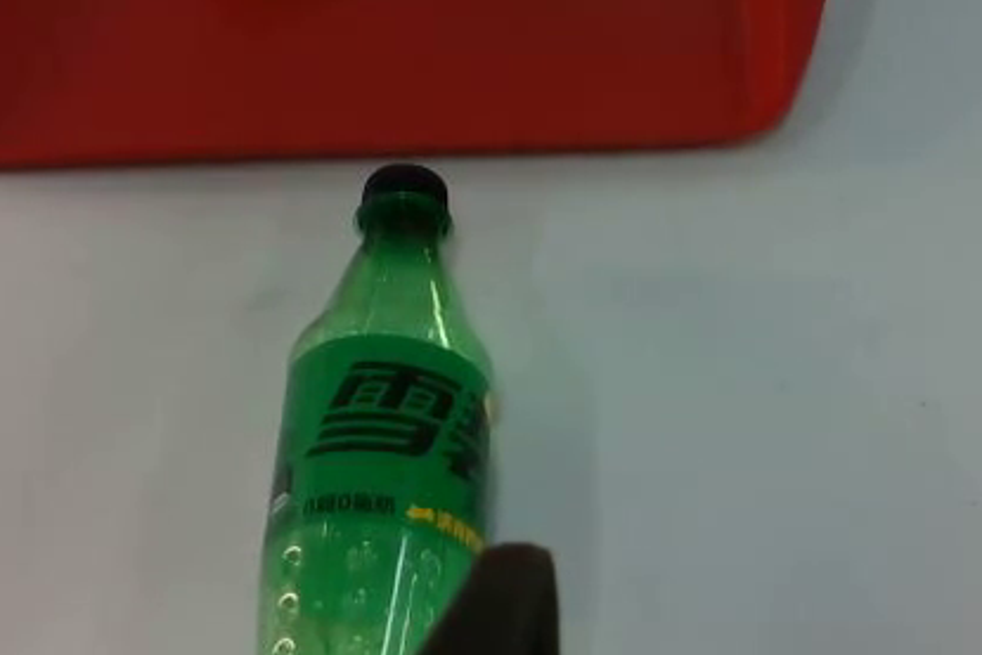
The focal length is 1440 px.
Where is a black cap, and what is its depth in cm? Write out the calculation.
Location: (393, 180)
Edges: (368, 183), (446, 187)
Size in pixels = √((446 - 368)² + (187 - 183)²) = 78 px
True size ≈ 2.6 cm
Distance = focal length × true size / size in pixels = 1440 × 2.6 / 78 = 48.0 cm
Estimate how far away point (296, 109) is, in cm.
55.3
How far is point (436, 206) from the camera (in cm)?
47.3
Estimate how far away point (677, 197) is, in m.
0.519
